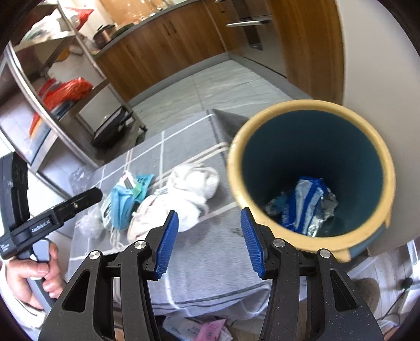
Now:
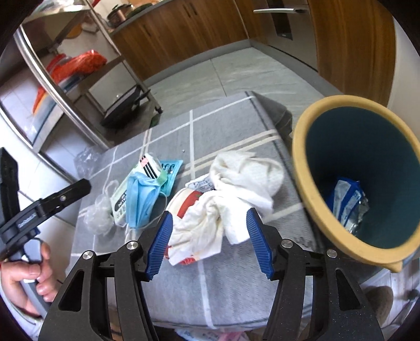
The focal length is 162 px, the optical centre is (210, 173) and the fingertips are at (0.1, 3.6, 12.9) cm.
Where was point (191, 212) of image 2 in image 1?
[149, 210]
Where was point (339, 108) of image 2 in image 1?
[285, 114]
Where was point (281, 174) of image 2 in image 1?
[216, 178]
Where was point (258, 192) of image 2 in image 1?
[197, 193]
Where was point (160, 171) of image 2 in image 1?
[135, 183]
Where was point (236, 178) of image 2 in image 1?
[182, 184]
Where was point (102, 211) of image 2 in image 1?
[94, 218]
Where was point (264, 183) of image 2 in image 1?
[201, 186]
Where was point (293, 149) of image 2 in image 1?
[229, 158]
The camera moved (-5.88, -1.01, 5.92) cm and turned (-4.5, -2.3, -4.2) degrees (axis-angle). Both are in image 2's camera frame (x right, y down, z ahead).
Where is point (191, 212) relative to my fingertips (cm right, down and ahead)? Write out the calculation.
In image 1: (149, 210)
Lens distortion: too large to triangulate
Estimated depth ≈ 15.1 cm
Right of the camera = (x - centre x) · depth / focal length = (191 - 210) · 15.1 / 162 = -1.8 cm
Down from the camera = (y - centre y) · depth / focal length = (212 - 173) · 15.1 / 162 = 3.6 cm
From the fingertips = (right, down, depth) - fingertips = (-1.8, 3.6, 15.1) - (0.1, 3.6, 12.9) = (-1.9, 0.0, 2.2) cm
Would closing now pinch that exact spot? no
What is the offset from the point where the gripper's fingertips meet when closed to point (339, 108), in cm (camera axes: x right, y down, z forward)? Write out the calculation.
In image 1: (285, 114)
Lens distortion: too large to triangulate
Estimated depth ≈ 18.7 cm
Right of the camera ≈ 21.2 cm
Down from the camera ≈ -10.7 cm
From the fingertips = (right, down, depth) - fingertips = (21.2, -10.7, 18.7) - (0.1, 3.6, 12.9) = (21.1, -14.3, 5.8) cm
Would closing now pinch that exact spot? no
